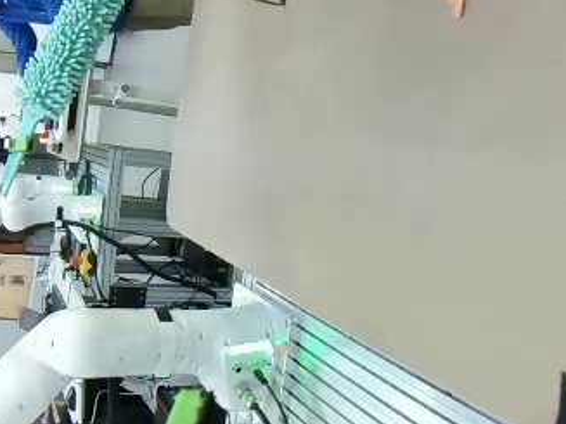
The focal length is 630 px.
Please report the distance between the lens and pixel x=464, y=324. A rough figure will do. I'd say 0.49 metres.
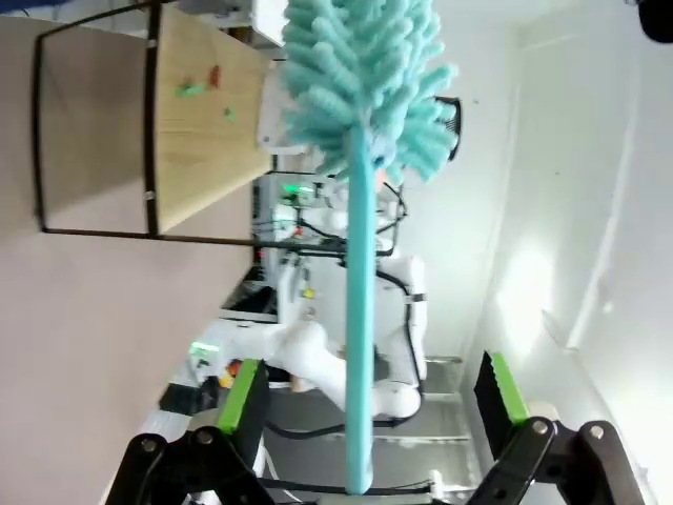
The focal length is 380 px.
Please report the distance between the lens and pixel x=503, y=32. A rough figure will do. I'd say 2.92 metres.
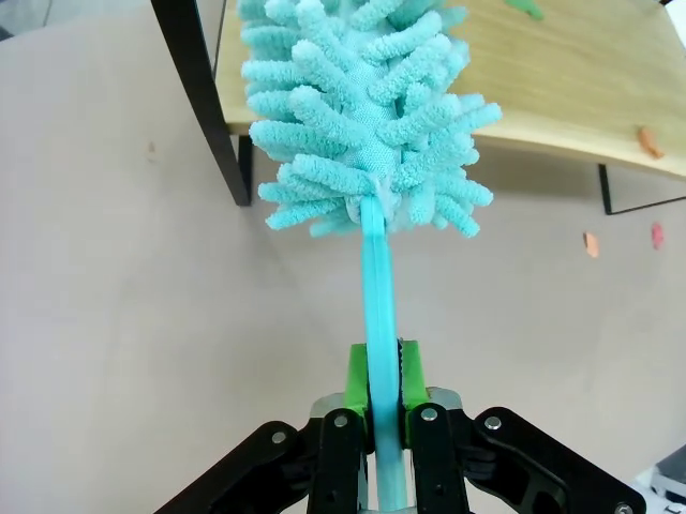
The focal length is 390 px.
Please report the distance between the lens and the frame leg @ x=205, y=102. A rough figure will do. I'd say 0.13 metres.
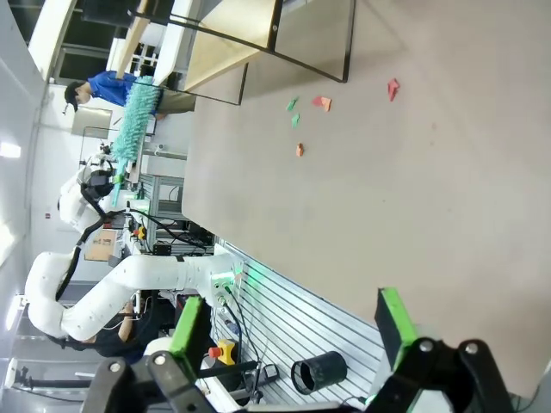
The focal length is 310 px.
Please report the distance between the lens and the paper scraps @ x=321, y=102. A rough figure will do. I'd say 0.54 metres.
